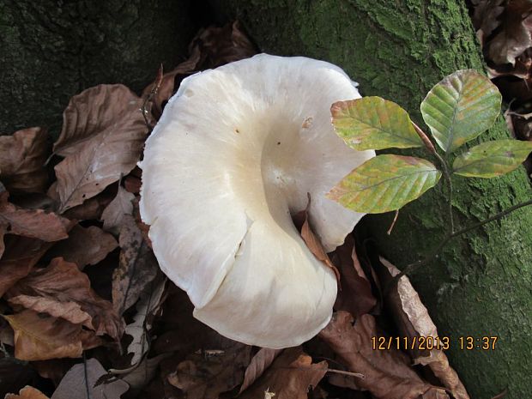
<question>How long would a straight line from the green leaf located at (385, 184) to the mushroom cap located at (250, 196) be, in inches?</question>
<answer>3.5</answer>
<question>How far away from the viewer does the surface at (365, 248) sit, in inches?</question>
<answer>17.8</answer>
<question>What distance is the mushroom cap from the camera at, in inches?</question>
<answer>15.0</answer>
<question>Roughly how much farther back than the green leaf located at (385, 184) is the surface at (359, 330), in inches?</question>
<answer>3.9</answer>
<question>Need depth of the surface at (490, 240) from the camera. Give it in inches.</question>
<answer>15.8</answer>
